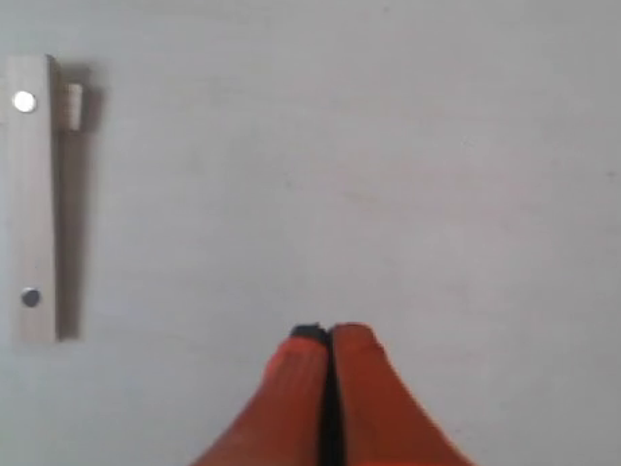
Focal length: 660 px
- distant one of point (286,280), point (262,433): Point (286,280).
- point (97,435) distance from lens: 26.7 centimetres.
- point (237,86) distance from viewpoint: 25.6 centimetres.
